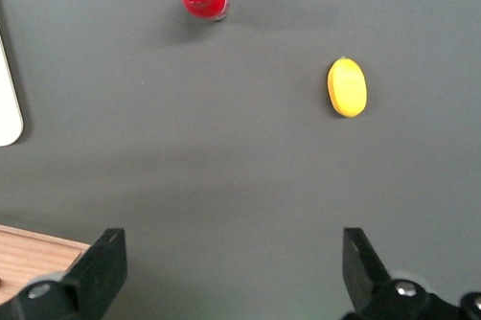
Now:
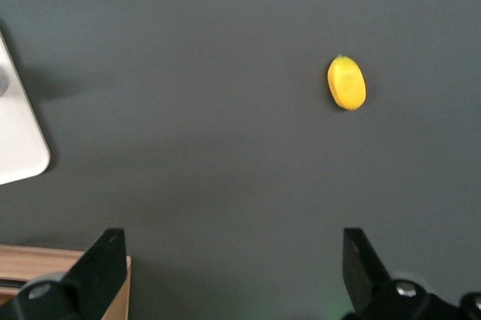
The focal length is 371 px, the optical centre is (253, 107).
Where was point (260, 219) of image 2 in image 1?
[238, 224]
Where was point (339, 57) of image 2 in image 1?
[342, 58]
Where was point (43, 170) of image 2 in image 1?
[13, 141]
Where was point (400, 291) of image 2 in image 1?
on the gripper
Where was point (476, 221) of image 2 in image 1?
[471, 257]
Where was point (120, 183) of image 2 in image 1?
[93, 165]
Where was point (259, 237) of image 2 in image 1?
[234, 243]
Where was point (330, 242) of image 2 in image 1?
[310, 259]
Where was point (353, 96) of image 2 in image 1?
[352, 102]
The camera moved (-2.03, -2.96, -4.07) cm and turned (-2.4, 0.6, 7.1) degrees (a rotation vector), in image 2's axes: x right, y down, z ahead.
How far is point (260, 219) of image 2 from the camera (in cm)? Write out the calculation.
Same point in image 1: (238, 224)
Lens distortion: small
With the camera's turn undone = (238, 224) rotated by (2.4, -0.6, -7.1) degrees = (248, 208)
Disparity in x = 248 - 260 = -12 px
Pixels from centre = 248 - 253 = -5 px
Depth = (focal length * move right - pixels from centre * move ahead) / disparity = (371 * (-2.03) - (-5) * (-4.07)) / (-12) = (-753.13 - 20.35) / (-12) = -773.48 / (-12) = 64.5 cm
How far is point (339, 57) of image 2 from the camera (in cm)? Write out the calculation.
Same point in image 1: (342, 58)
Lens distortion: small
With the camera's turn undone = (342, 58) rotated by (2.4, -0.6, -7.1) degrees = (331, 32)
Disparity in y = 32 - 57 = -25 px
Pixels from centre = 32 - 107 = -75 px
Depth = (focal length * move down - pixels from centre * move ahead) / disparity = (371 * (-2.96) - (-75) * (-4.07)) / (-25) = (-1098.16 - 305.25) / (-25) = -1403.41 / (-25) = 56.1 cm
